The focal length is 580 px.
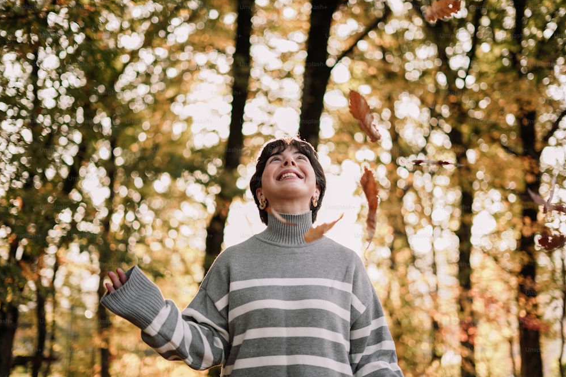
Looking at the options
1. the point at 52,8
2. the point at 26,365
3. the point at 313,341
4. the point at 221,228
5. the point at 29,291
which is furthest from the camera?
the point at 26,365

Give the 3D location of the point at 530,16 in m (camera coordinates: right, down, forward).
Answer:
(3.12, -2.17, 7.31)

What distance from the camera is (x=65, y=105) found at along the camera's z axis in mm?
5103

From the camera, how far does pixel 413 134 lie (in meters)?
10.8

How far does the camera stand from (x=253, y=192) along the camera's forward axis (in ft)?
8.50

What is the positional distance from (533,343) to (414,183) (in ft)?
11.1

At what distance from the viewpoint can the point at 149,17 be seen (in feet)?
19.1

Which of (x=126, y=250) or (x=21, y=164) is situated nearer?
(x=21, y=164)

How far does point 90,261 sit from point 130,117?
1.89m

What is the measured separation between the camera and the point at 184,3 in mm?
5445

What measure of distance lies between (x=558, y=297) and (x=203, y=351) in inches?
257

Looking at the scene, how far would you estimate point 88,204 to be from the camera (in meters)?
5.65

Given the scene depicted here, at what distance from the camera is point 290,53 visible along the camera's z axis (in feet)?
30.1

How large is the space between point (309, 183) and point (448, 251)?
31.8 ft

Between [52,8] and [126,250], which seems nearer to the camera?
[52,8]

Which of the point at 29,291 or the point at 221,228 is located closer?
the point at 29,291

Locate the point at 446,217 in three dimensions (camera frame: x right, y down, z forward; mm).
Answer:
(2923, 525, 10349)

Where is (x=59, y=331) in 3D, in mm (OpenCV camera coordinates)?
(-4572, 2921, 11889)

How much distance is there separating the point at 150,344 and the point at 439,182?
822 centimetres

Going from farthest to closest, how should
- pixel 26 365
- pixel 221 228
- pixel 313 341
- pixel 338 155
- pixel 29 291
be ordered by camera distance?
pixel 338 155, pixel 26 365, pixel 221 228, pixel 29 291, pixel 313 341

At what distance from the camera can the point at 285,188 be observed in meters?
2.35

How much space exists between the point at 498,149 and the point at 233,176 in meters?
3.77

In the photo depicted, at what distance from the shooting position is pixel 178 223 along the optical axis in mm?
10463
